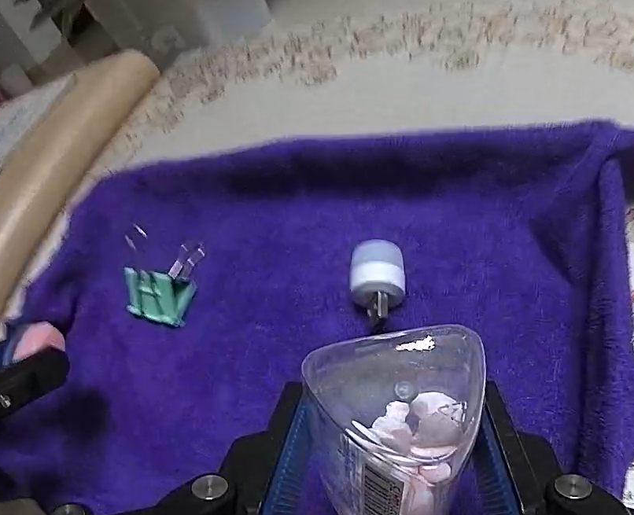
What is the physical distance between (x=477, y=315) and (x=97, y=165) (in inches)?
15.89

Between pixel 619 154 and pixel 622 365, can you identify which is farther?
pixel 619 154

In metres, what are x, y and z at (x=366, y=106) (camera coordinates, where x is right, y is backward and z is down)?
(0.031, -0.310, -0.100)

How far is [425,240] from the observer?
219 millimetres

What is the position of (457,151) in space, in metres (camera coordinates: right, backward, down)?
(0.062, -0.207, -0.048)

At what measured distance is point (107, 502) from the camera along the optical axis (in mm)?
204

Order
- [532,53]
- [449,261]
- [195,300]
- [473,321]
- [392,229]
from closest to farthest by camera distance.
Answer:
[473,321]
[449,261]
[392,229]
[195,300]
[532,53]

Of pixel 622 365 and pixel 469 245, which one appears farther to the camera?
pixel 469 245

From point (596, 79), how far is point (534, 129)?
0.11 metres

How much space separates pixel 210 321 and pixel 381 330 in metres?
0.09

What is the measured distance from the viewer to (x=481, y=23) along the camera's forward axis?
322 millimetres

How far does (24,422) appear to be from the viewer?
25.6 cm

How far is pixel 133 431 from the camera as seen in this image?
0.743 ft

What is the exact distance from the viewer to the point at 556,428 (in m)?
0.15

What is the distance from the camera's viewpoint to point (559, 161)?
18.2cm

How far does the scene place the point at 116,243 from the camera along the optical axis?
1.041 feet

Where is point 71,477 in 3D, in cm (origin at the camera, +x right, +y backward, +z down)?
(-14.1, -22.5, 11.8)

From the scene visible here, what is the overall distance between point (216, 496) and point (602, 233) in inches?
5.89

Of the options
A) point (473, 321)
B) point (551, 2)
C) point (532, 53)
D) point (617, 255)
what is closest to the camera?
point (617, 255)

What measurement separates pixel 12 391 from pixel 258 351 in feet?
0.38

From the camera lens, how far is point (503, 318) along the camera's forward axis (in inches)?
7.10

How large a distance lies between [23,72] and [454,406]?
3979 millimetres
